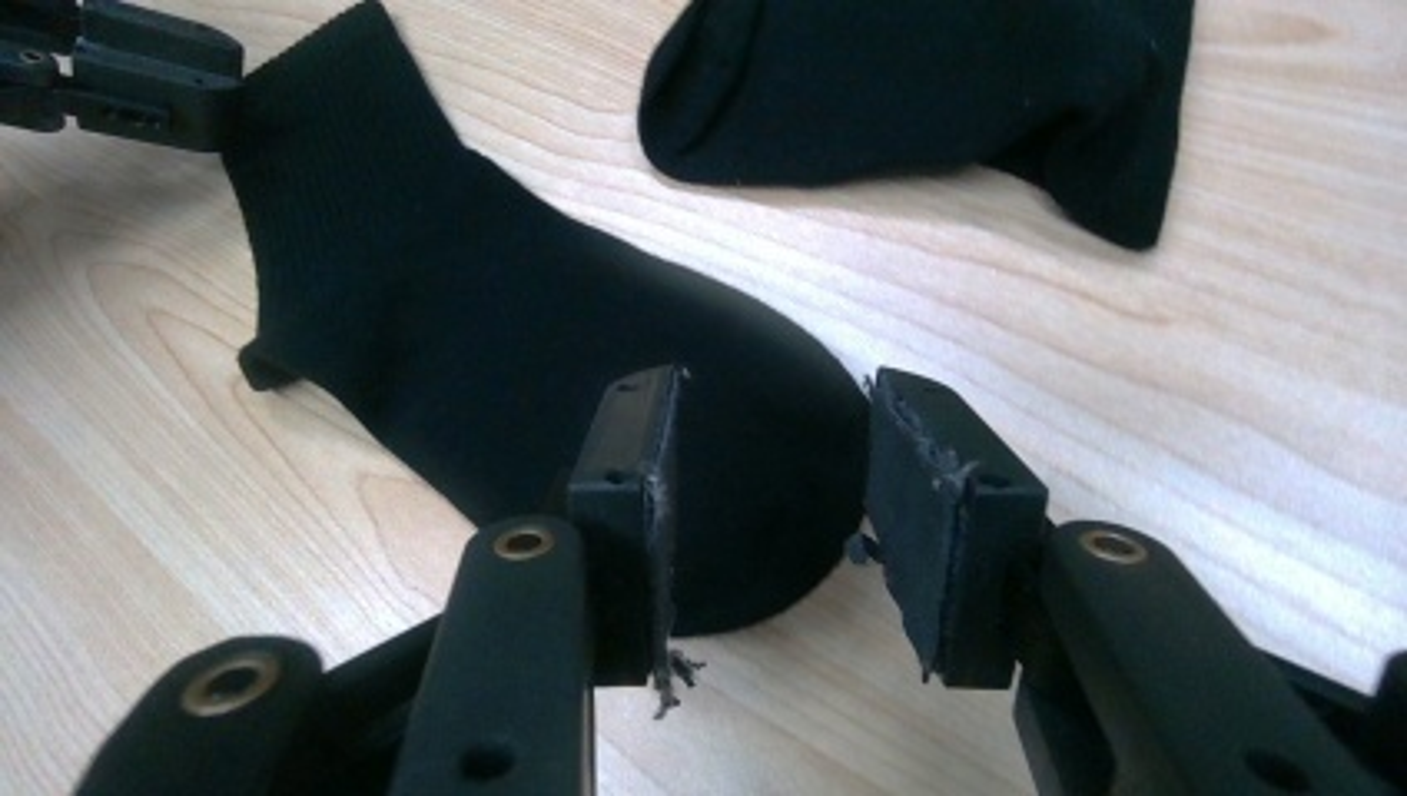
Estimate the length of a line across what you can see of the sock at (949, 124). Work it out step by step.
Physical size ≈ 13.5 cm
Edge pixels: (642, 124), (1176, 124)
Size in pixels = 1176 - 642 = 534 px
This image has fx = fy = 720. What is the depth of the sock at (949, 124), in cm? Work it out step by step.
Distance from the camera = focal length × physical size / size in pixels = 720 × 13.5 / 534 = 18.2 cm
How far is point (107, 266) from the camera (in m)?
0.240
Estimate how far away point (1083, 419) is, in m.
0.152
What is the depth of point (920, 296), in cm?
17.2
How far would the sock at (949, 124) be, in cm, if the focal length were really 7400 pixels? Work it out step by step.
Distance from the camera = focal length × physical size / size in pixels = 7400 × 13.5 / 534 = 187.1 cm
